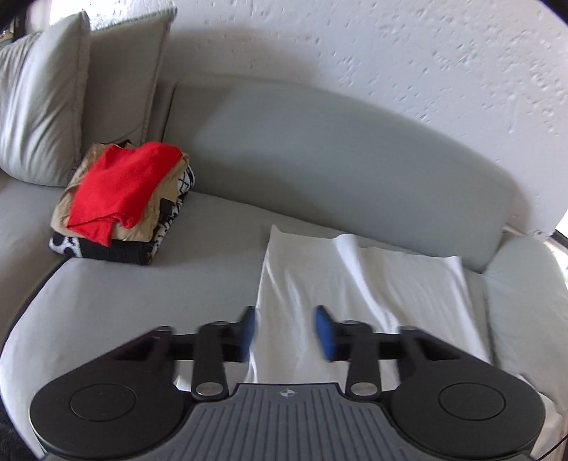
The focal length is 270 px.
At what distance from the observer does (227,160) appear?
0.553 metres

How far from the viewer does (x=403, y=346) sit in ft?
0.269

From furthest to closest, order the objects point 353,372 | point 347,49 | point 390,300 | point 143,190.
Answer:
point 347,49 → point 390,300 → point 143,190 → point 353,372

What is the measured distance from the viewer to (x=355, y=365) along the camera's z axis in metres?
0.071

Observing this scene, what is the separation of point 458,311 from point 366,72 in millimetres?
557

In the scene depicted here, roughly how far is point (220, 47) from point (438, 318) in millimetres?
797

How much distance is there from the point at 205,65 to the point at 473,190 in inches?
29.31

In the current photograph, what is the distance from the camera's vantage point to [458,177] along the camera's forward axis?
47.5 cm

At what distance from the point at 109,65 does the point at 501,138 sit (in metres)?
0.994

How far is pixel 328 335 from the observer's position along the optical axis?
0.105m

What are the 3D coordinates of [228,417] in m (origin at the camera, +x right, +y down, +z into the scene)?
(-0.013, 0.038, 0.049)

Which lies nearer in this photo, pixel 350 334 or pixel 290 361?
pixel 350 334

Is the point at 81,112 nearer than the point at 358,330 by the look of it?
No

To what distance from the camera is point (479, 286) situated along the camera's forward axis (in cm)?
47.6

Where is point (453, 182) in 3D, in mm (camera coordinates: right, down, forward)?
(356, -142, 480)

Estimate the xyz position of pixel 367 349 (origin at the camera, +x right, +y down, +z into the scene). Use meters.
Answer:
(0.026, 0.034, 0.080)

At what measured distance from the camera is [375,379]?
6.3cm

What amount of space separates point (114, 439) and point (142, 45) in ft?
2.314

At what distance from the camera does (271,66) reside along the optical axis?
540 mm

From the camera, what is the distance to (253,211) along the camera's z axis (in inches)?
20.91

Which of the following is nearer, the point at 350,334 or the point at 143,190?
the point at 350,334

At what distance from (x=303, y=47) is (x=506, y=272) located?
2.362ft

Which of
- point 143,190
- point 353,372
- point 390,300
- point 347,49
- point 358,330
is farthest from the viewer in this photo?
point 347,49
